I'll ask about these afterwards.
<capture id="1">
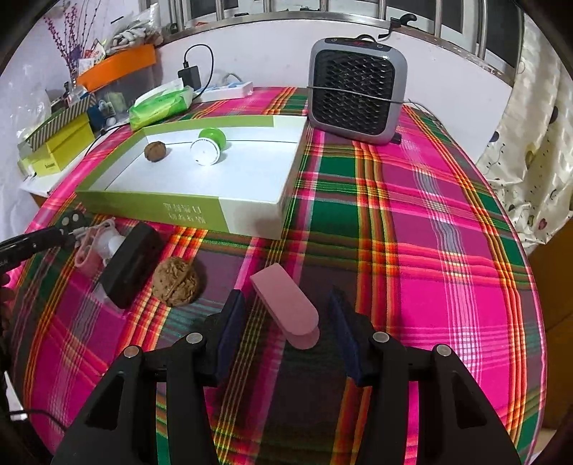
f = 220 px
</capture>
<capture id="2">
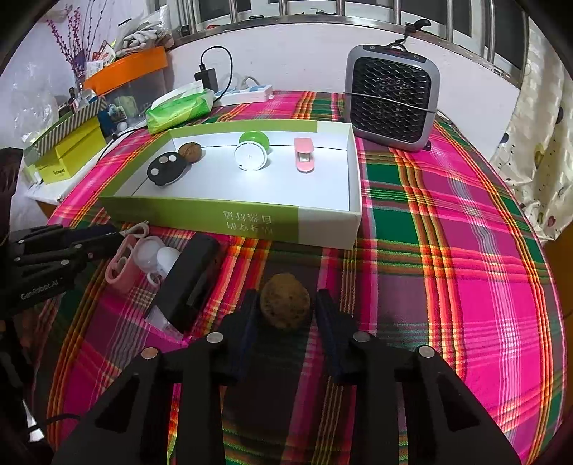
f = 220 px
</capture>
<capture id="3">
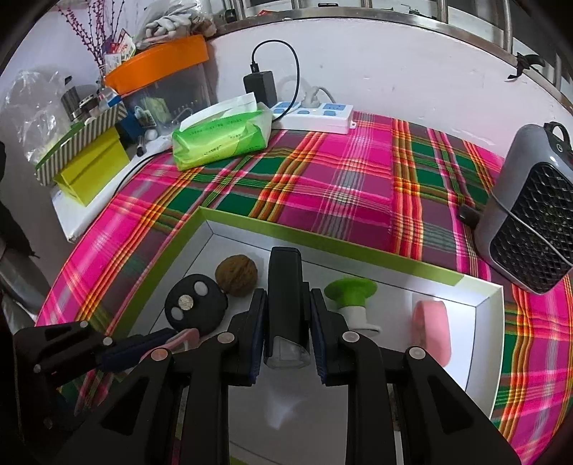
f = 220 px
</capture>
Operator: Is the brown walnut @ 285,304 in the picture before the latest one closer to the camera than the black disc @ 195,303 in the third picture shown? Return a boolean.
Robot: True
